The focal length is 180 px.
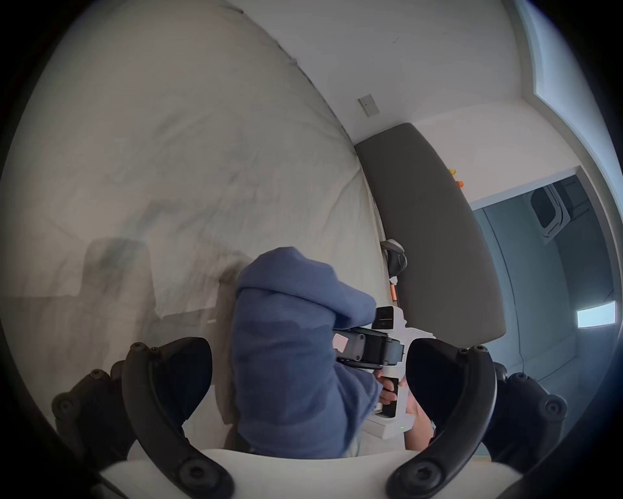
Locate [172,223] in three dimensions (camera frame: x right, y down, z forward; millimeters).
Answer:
(-96, -18, 103)

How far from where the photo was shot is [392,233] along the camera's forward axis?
887 millimetres

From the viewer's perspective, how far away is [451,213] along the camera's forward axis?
0.723 meters

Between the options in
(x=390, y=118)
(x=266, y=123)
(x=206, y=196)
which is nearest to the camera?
(x=206, y=196)

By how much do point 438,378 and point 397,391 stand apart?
20.7 centimetres

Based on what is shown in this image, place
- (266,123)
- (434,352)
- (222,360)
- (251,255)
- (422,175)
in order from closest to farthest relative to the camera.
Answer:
1. (434,352)
2. (222,360)
3. (251,255)
4. (266,123)
5. (422,175)

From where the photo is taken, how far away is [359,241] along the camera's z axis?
18.73 inches

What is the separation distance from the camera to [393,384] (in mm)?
196

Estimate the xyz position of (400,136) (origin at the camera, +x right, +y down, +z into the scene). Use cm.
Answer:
(62.5, -80.7, 105.1)

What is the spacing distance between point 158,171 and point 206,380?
140mm

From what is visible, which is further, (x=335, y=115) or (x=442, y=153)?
(x=335, y=115)

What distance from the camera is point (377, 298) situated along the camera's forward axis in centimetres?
48.7

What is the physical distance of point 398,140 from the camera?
1050 mm

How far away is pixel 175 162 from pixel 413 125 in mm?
1592

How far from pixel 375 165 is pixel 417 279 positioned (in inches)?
30.55

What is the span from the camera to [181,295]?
9.8 centimetres

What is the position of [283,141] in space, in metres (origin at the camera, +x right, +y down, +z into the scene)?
(-0.048, -0.185, 0.278)

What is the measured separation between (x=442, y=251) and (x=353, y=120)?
1090 mm

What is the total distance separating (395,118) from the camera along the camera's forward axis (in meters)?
1.077

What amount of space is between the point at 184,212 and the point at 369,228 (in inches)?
24.55

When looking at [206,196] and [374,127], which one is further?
[374,127]

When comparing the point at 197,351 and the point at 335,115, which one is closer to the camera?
the point at 197,351

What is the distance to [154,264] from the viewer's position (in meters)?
0.086
